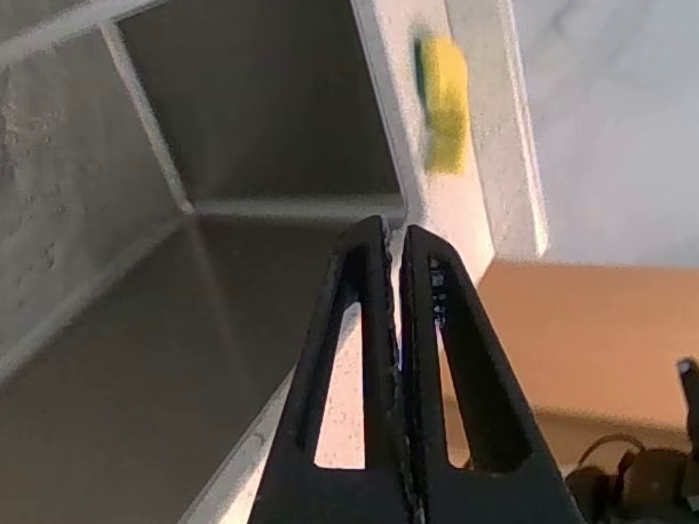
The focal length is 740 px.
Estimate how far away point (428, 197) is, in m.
0.536
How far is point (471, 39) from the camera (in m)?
0.582
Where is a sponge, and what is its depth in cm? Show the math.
Pixel: (441, 58)
Endpoints: (439, 35), (448, 173)
Span in the image = √((448 − 439)² + (173 − 35)²) = 138 px
Actual span ≈ 9.6 cm
Depth = focal length × actual span ÷ span in the image = 740 × 9.6 ÷ 138 = 51.5 cm
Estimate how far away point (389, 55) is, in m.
0.475
